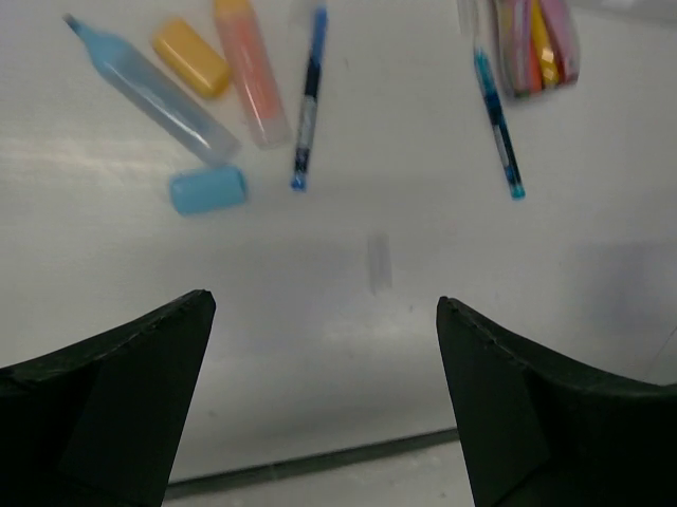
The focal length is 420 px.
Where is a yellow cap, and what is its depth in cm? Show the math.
Position in the image: (180, 47)
Edges: (178, 73), (207, 44)
Size in the image = √((207 − 178)² + (73 − 44)²) = 41 px
Real size ≈ 2.3 cm
Distance = focal length × real size ÷ size in the image = 420 × 2.3 ÷ 41 = 23.6 cm
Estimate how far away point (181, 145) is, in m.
0.248
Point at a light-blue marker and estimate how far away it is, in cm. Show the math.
Position in the image: (119, 62)
Edges: (134, 102), (161, 72)
Size in the image = √((161 − 134)² + (102 − 72)²) = 40 px
Real size ≈ 2.3 cm
Distance = focal length × real size ÷ size in the image = 420 × 2.3 ÷ 40 = 24.1 cm
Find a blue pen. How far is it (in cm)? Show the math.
Position in the image: (482, 69)
Edges: (476, 45), (519, 199)
Size in the image = √((519 − 476)² + (199 − 45)²) = 160 px
Real size ≈ 12.0 cm
Distance = focal length × real size ÷ size in the image = 420 × 12.0 ÷ 160 = 31.5 cm
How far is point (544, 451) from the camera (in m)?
0.071
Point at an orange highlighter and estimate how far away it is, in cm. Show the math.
Position in the image: (238, 29)
Edges: (233, 76), (269, 65)
Size in the image = √((269 − 233)² + (76 − 65)²) = 38 px
Real size ≈ 2.3 cm
Distance = focal length × real size ÷ size in the image = 420 × 2.3 ÷ 38 = 25.4 cm
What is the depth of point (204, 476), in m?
0.286
